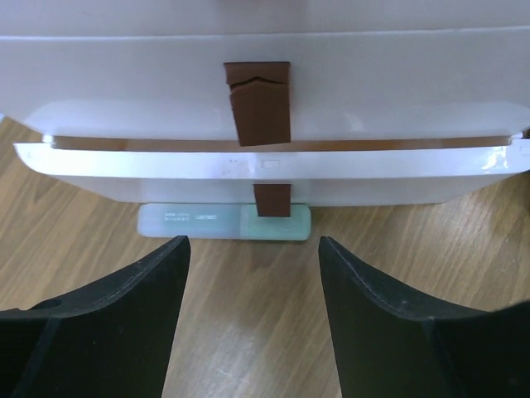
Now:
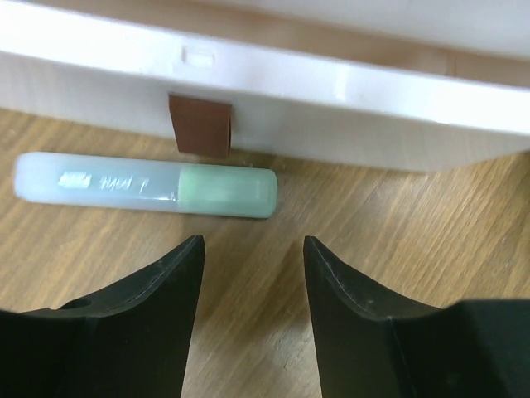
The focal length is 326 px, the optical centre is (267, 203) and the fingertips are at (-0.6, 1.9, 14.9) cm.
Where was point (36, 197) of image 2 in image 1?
[151, 232]
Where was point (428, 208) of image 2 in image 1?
[437, 223]
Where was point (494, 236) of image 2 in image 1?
[498, 238]
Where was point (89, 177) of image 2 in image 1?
[186, 216]
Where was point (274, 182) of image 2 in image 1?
[308, 212]
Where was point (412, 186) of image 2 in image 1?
[421, 210]
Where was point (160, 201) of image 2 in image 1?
[227, 231]
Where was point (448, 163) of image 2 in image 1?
[447, 195]
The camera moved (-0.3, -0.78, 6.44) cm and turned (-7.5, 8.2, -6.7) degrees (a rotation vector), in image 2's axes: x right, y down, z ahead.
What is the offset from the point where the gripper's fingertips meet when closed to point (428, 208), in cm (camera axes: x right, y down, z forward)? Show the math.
Match in image 1: (437, 223)
Lens distortion: small
Corrected for the turn = (437, 223) rotated by (7.5, -8.2, 6.7) degrees = (380, 196)
Parallax in x = 380 − 428 = -48 px
Pixels from centre = 380 − 267 = 113 px
Depth = (focal length × move right − pixels from centre × move ahead) / parallax = (326 × (-0.3) − 113 × 6.44) / (-48) = (-97.8 − 727.72) / (-48) = -825.52 / (-48) = 17.2 cm
Right of the camera = (x − centre x) × depth / focal length = (428 − 267) × 17.2 / 326 = 8.5 cm
Down from the camera = (y − centre y) × depth / focal length = (208 − 203) × 17.2 / 326 = 0.3 cm
Offset = (right, down, depth) − fingertips = (8.5, 0.3, 17.2) − (-0.6, 1.9, 14.9) = (9.1, -1.6, 2.3) cm
Would the fingertips close on that exact spot? no
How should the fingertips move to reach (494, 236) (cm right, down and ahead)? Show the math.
Match in image 1: (498, 238)
Lens distortion: small
Corrected for the turn = (498, 238) rotated by (7.5, -8.2, 6.7) degrees = (430, 216)
Parallax in x = 430 − 494 = -64 px
Pixels from centre = 430 − 267 = 163 px
Depth = (focal length × move right − pixels from centre × move ahead) / parallax = (326 × (-0.3) − 163 × 6.44) / (-64) = (-97.8 − 1049.72) / (-64) = -1147.52 / (-64) = 17.9 cm
Right of the camera ≈ 12.7 cm
Down from the camera ≈ 1.9 cm
Offset = (right, down, depth) − fingertips = (12.7, 1.9, 17.9) − (-0.6, 1.9, 14.9) = (13.3, 0.0, 3.0) cm
Would the fingertips close on that exact spot? no
